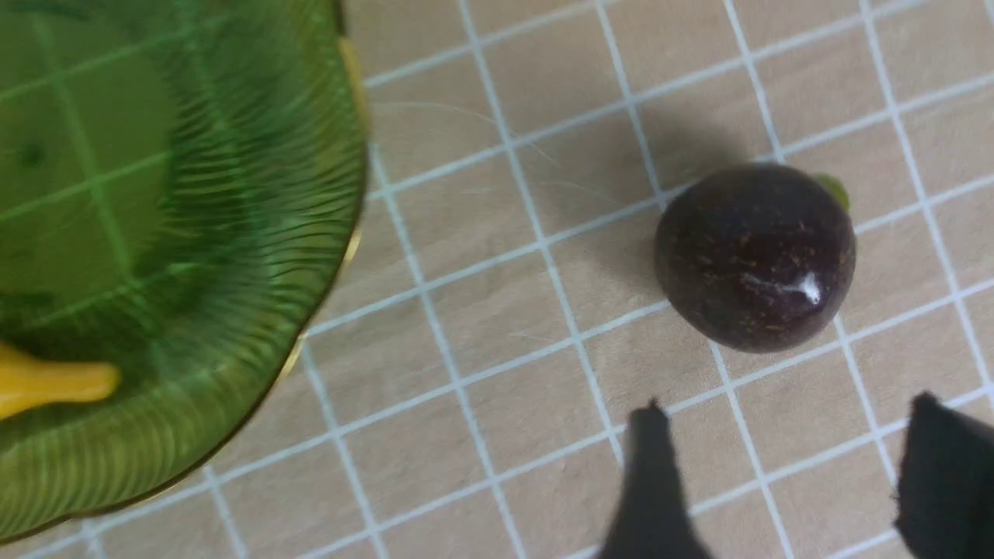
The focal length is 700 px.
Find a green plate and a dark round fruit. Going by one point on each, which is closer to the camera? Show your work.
Green plate: pixel (257, 194), depth ≈ 27.1 cm
Dark round fruit: pixel (755, 257), depth ≈ 22.8 cm
Compare the depths: 22.8 < 27.1
Closer to the camera: dark round fruit
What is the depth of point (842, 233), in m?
0.23
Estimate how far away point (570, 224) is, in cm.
28.9
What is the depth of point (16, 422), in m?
0.24
